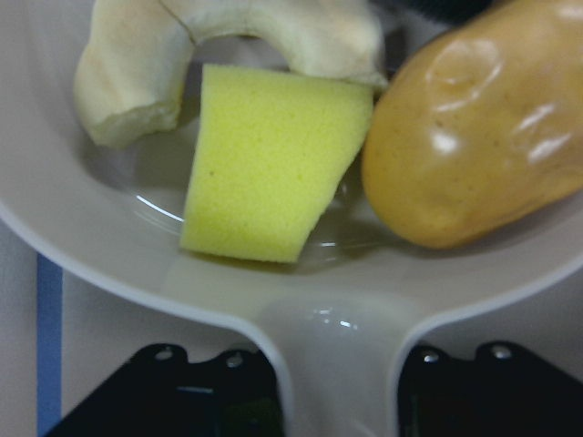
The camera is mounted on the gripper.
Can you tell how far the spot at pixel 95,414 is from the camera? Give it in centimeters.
8cm.
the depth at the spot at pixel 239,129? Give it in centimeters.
13cm.
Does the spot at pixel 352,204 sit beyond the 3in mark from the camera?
Yes.
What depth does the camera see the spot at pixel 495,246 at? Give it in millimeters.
148mm.
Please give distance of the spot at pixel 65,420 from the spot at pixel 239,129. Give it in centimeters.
9cm.
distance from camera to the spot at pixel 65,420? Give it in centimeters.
8cm.
